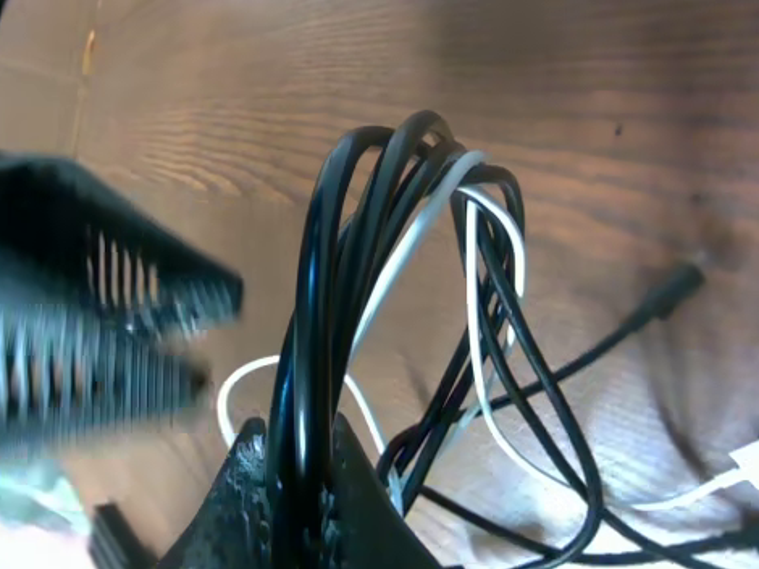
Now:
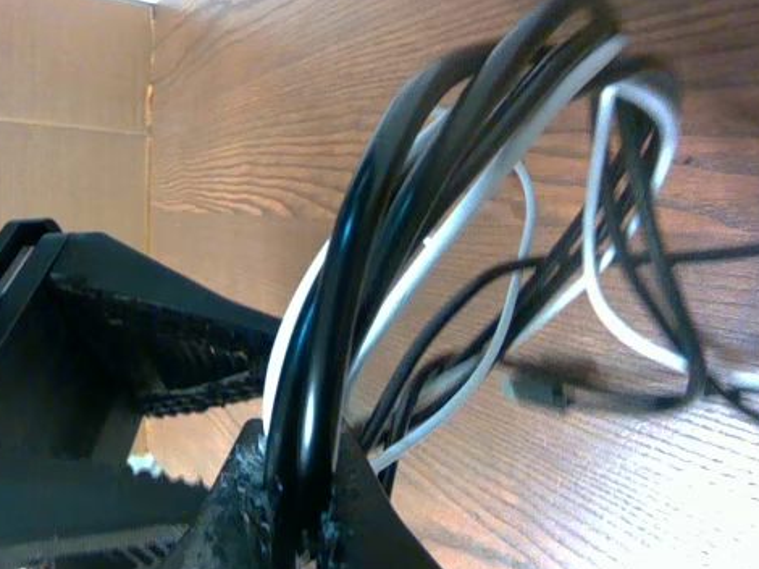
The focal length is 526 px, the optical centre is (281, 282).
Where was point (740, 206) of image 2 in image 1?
[741, 252]
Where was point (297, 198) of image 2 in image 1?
[251, 177]
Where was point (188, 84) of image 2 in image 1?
[139, 37]
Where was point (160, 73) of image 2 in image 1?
[108, 19]
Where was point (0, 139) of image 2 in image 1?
out of view
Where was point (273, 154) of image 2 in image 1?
[229, 127]
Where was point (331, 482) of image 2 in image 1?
on the gripper
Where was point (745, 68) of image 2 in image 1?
out of view
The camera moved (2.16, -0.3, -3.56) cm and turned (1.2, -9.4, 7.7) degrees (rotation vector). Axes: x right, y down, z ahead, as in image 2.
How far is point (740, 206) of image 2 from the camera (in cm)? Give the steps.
Same point in image 1: (741, 252)
Lens distortion: small
Without the rotation = (741, 252) rotated by (-1.2, 9.4, -7.7) degrees = (909, 180)
Parallax in x = 909 - 740 = 169 px
Pixels from centre = 909 - 281 = 628 px
Depth = (focal length * move right - pixels from centre * move ahead) / parallax = (526 * 2.16 - 628 * (-3.56)) / 169 = (1136.16 - (-2235.68)) / 169 = 3371.84 / 169 = 20.0 cm
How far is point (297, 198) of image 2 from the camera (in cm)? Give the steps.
Same point in image 1: (251, 177)
Lens distortion: small
Without the rotation = (251, 177) rotated by (-1.2, 9.4, -7.7) degrees = (324, 187)
Parallax in x = 324 - 297 = 27 px
Pixels from centre = 324 - 281 = 43 px
Depth = (focal length * move right - pixels from centre * move ahead) / parallax = (526 * 2.16 - 43 * (-3.56)) / 27 = (1136.16 - (-153.08)) / 27 = 1289.24 / 27 = 47.7 cm
